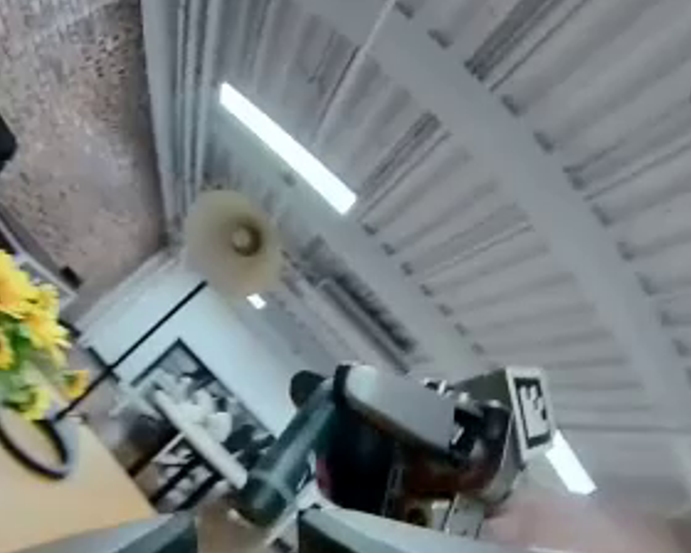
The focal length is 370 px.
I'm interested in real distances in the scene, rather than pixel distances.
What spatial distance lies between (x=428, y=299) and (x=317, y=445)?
130.38 inches

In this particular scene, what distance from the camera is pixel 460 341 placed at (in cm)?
345.2

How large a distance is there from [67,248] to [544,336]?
15.457 ft

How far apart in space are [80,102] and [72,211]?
1.305 metres

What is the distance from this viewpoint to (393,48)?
1863 mm

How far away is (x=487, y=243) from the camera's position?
2.688m

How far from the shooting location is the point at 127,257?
4.795 meters

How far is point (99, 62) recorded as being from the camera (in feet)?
7.080

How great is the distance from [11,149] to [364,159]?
244.2cm

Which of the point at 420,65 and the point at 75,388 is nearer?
the point at 75,388

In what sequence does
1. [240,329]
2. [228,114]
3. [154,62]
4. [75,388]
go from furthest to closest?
[240,329], [228,114], [154,62], [75,388]

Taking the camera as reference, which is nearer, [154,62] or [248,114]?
[248,114]

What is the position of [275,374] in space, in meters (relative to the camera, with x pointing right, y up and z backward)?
(-0.945, -1.355, -5.000)

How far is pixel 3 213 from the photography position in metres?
1.971

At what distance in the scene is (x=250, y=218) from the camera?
1.384 ft

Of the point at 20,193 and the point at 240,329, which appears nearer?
the point at 20,193

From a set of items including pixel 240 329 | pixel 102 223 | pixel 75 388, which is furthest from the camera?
pixel 240 329

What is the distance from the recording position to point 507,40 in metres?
1.760

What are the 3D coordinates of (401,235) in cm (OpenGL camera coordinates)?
(46.8, 34.3, -322.8)

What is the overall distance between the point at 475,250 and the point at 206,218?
2621 mm

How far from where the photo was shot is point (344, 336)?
14.335 feet

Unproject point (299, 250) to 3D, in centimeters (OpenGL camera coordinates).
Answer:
(-53.7, 31.8, -448.6)

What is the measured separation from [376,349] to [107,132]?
3442 millimetres
